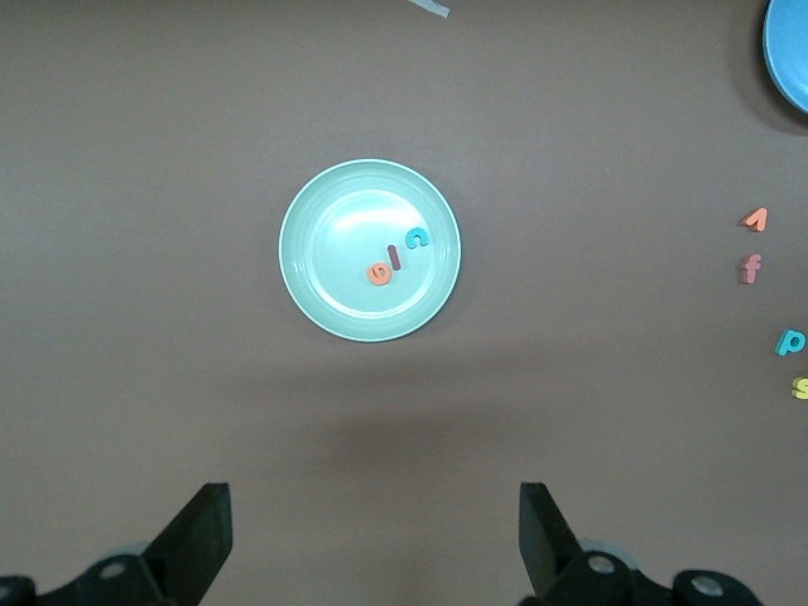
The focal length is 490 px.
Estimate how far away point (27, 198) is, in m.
0.547
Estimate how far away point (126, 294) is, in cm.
56.0
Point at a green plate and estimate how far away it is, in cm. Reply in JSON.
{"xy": [362, 207], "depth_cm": 54.6}
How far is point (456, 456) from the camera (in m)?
0.581
